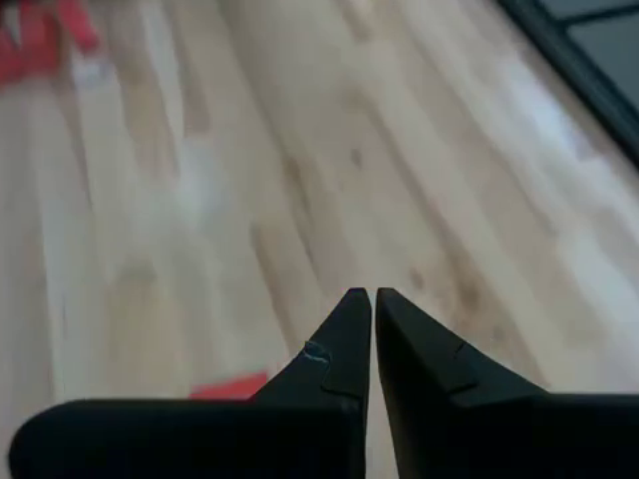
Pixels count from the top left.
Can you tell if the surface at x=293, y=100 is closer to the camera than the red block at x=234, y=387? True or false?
False.

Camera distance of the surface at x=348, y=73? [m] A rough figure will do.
About 0.50 meters.

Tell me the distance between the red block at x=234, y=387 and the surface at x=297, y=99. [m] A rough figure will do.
About 0.31 meters.

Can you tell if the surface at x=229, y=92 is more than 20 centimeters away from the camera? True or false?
True.

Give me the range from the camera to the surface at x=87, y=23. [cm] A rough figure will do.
About 51 centimeters.

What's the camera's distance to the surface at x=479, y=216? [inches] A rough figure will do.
About 16 inches.

